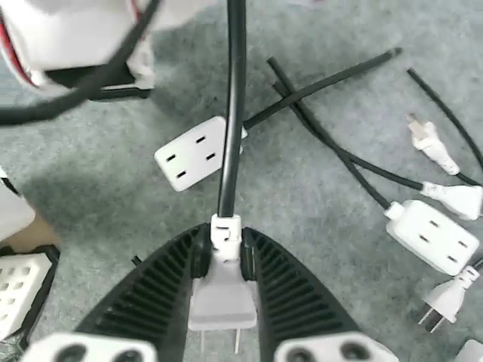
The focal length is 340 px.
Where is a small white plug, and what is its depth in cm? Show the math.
Location: (426, 141)
Opposite edges: (412, 113), (444, 170)
Size in pixels = √((444 − 412)² + (170 − 113)²) = 65 px
Real size ≈ 4.6 cm
Distance from the camera = focal length × real size ÷ size in pixels = 340 × 4.6 ÷ 65 = 24.1 cm
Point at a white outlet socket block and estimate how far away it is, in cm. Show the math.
Location: (192, 156)
Opposite edges: (185, 132), (211, 173)
Size in pixels = √((211 − 185)² + (173 − 132)²) = 49 px
Real size ≈ 3.0 cm
Distance from the camera = focal length × real size ÷ size in pixels = 340 × 3.0 ÷ 49 = 20.8 cm
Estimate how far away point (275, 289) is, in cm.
9.8
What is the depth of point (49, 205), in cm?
22.3
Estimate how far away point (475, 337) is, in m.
0.241
